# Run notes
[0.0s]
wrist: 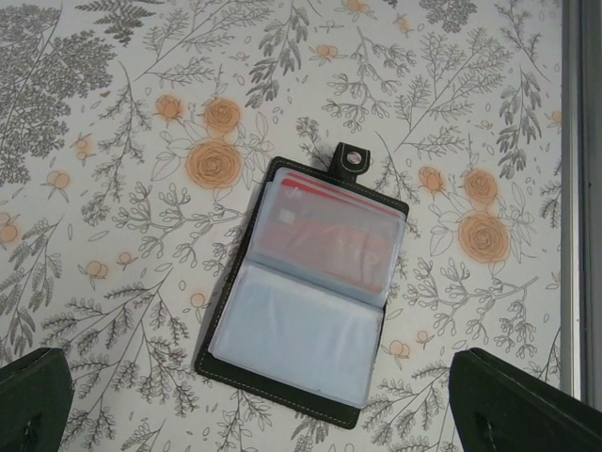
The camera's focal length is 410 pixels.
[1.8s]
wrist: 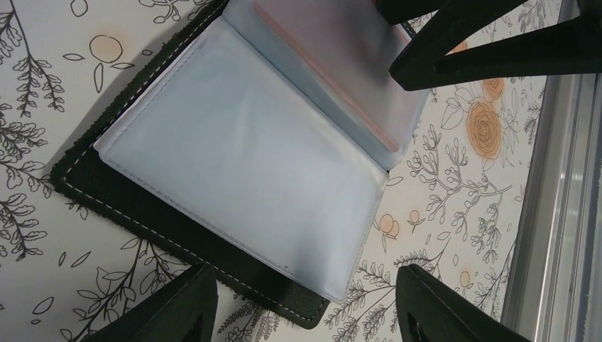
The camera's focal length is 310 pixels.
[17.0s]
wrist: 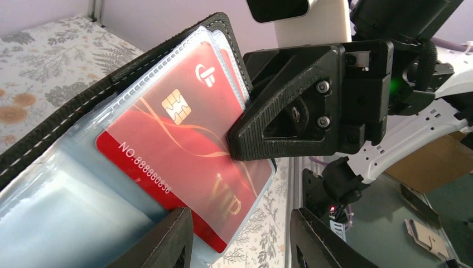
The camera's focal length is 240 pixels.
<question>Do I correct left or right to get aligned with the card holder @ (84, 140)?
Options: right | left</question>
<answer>left</answer>
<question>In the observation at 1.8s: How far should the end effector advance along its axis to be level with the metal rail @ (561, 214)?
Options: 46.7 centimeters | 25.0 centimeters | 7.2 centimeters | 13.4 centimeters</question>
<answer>13.4 centimeters</answer>
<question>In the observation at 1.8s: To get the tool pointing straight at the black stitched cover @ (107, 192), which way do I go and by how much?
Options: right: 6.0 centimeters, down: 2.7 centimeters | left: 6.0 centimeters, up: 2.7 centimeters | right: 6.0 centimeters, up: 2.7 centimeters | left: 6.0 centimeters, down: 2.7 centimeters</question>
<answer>left: 6.0 centimeters, up: 2.7 centimeters</answer>
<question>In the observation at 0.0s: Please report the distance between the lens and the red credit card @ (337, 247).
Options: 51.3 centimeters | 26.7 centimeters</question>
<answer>26.7 centimeters</answer>
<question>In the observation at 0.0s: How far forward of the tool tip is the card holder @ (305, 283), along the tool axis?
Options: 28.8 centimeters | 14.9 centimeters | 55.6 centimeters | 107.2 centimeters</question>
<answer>14.9 centimeters</answer>
